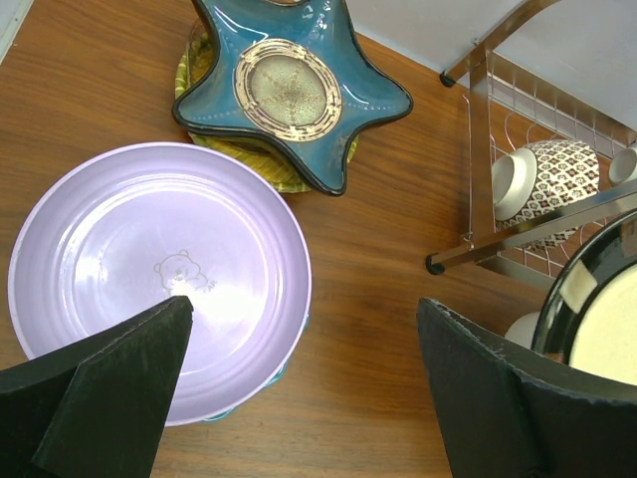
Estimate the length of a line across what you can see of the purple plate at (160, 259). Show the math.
Actual size ≈ 19.6 cm
Edge pixels: (32, 211), (298, 340)
Apparent size = √((298 − 32)² + (340 − 211)²) = 296 px
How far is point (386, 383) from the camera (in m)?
0.361
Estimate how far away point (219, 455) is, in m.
0.288
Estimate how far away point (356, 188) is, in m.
0.406
